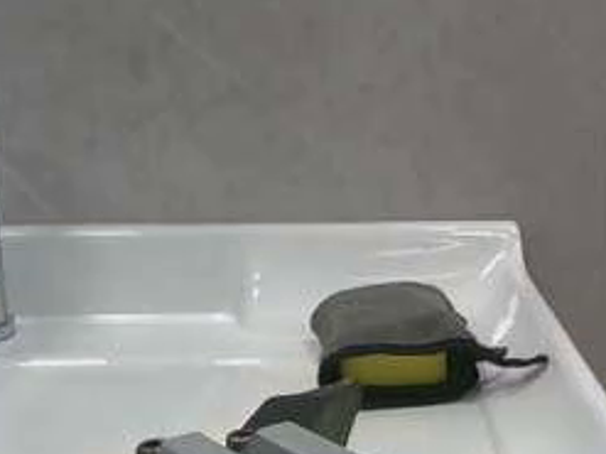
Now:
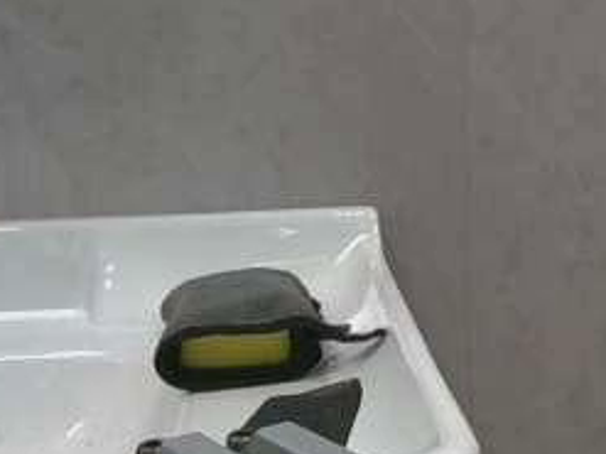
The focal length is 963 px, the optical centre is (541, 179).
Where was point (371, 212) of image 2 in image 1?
[512, 227]
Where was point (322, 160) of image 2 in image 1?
[465, 173]
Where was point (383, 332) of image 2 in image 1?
[545, 359]
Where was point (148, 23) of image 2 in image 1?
[301, 33]
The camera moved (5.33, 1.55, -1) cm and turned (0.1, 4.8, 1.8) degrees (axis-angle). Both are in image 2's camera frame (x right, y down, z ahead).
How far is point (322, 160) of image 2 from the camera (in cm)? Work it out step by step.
Same point in image 1: (465, 173)
Lens distortion: small
Corrected for the turn = (465, 173) rotated by (-0.1, -4.8, -1.8) degrees = (383, 178)
Shift in x = 383 - 322 = 61 px
Pixels from centre = 383 - 541 = -158 px
Depth = (focal length × move right - pixels from centre × move ahead) / shift = (963 × 5.33 - (-158) × (-1)) / 61 = (5132.79 - 158) / 61 = 4974.79 / 61 = 81.6 cm
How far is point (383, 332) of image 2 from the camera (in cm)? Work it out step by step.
Same point in image 1: (545, 359)
Lens distortion: small
Corrected for the turn = (545, 359) rotated by (-0.1, -4.8, -1.8) degrees = (470, 362)
Shift in x = 470 - 383 = 87 px
Pixels from centre = 470 - 541 = -71 px
Depth = (focal length × move right - pixels from centre × move ahead) / shift = (963 × 5.33 - (-71) × (-1)) / 87 = (5132.79 - 71) / 87 = 5061.79 / 87 = 58.2 cm
